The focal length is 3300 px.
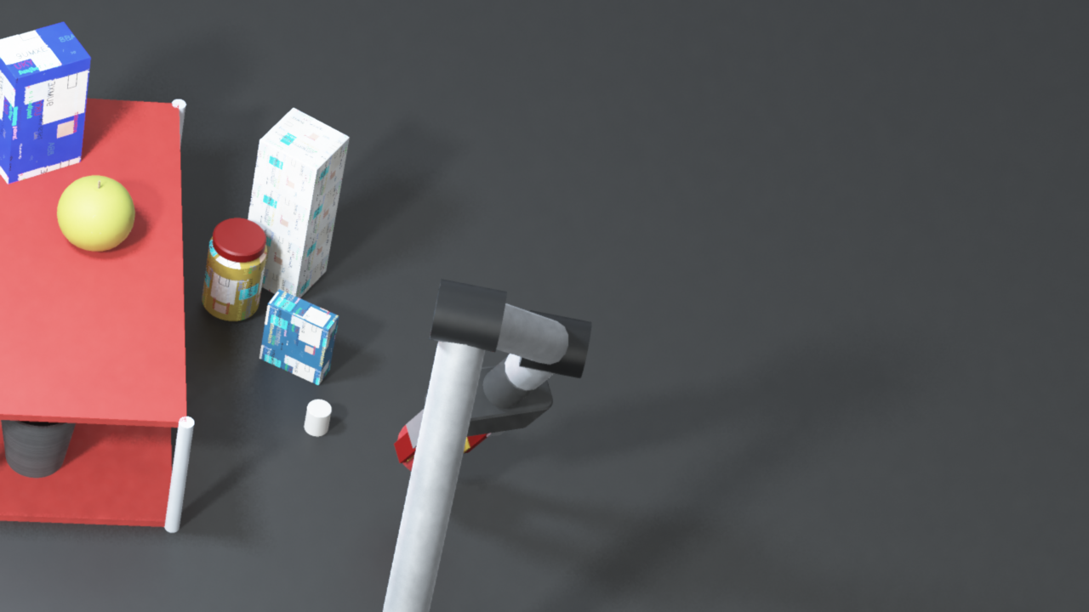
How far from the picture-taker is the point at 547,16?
4.24 meters

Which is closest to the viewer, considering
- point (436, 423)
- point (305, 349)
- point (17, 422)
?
point (436, 423)

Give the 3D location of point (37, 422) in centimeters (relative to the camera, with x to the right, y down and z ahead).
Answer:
(-55.0, 12.6, 357.9)

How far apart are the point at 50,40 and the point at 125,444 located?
44.7cm

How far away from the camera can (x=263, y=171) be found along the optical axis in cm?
370.2

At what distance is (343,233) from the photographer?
3905mm

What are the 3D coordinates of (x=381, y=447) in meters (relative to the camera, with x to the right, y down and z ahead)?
(-0.182, 0.158, 3.679)

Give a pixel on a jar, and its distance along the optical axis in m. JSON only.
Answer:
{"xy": [235, 269], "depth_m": 3.707}

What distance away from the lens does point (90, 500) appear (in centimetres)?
354.3

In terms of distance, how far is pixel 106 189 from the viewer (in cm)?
353.7

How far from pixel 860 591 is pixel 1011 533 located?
0.702ft

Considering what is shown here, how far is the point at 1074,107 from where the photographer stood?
4.30 meters

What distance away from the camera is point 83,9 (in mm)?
4101

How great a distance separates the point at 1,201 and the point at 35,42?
0.18 metres

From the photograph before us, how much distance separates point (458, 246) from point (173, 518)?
0.58m

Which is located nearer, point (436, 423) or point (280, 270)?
point (436, 423)

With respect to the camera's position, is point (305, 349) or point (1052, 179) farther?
point (1052, 179)

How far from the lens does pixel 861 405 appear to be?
12.637 ft

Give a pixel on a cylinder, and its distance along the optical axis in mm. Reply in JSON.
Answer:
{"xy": [317, 417], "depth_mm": 3652}
